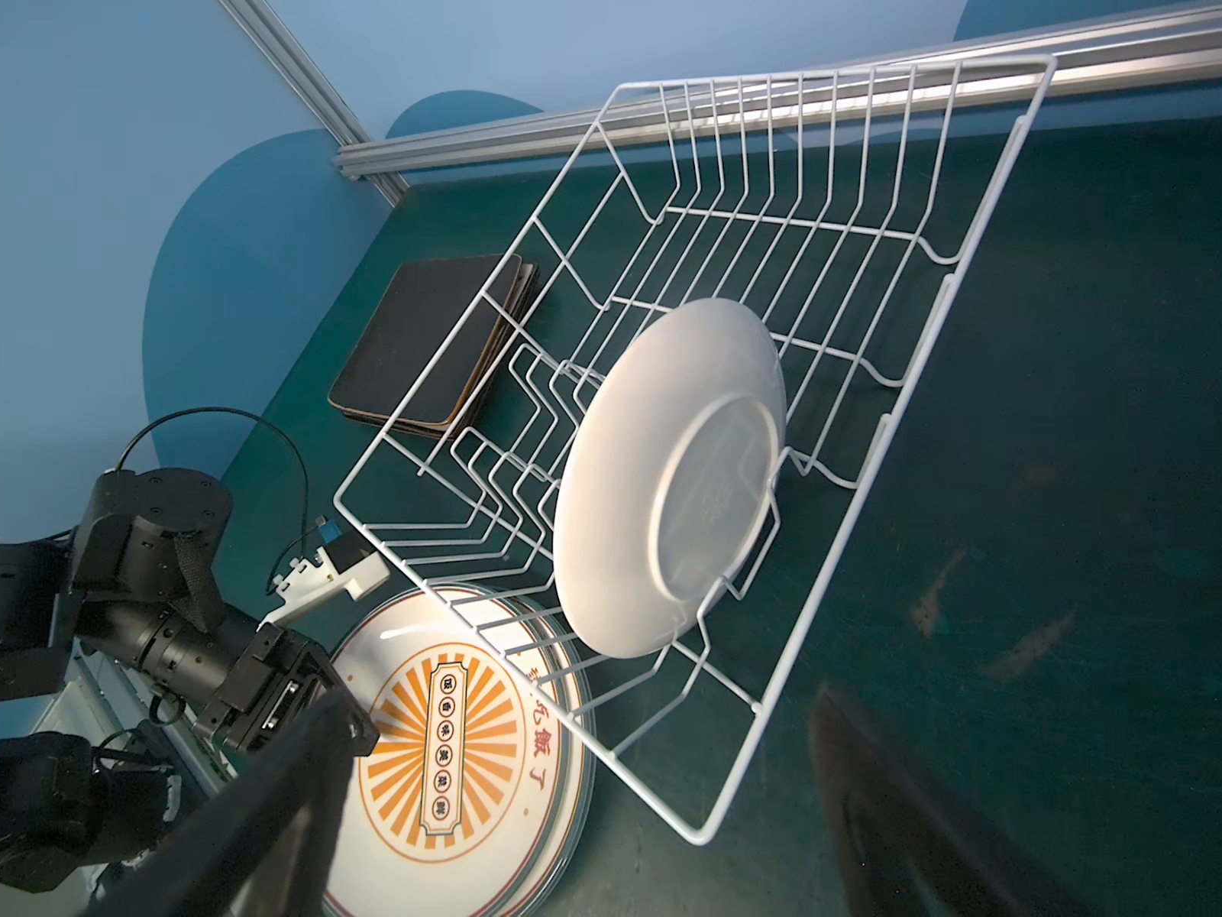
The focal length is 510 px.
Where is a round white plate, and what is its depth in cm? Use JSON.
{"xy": [675, 450], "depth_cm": 23.6}
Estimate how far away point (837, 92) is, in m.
0.411
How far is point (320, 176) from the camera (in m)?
0.807
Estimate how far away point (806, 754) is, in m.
0.299
